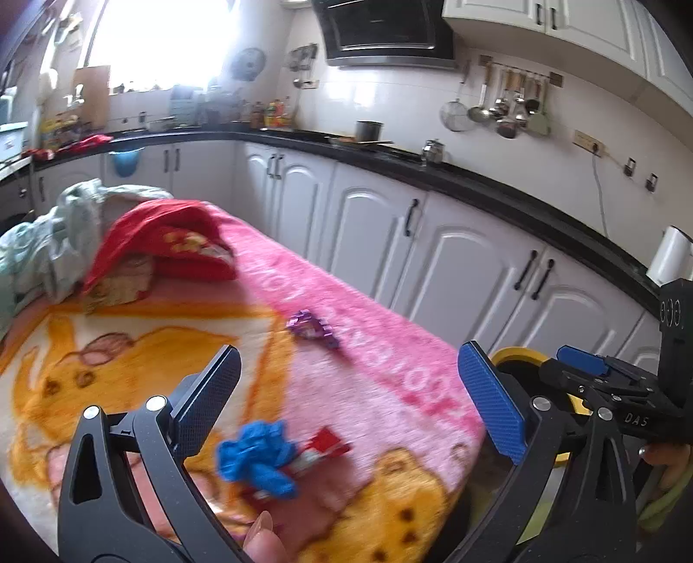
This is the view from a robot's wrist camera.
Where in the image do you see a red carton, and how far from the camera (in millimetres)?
not visible

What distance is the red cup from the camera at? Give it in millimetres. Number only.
red cup not found

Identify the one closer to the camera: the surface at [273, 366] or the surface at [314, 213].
surface at [273, 366]

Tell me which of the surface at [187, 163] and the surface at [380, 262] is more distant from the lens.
surface at [187, 163]

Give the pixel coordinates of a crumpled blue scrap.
[256, 455]

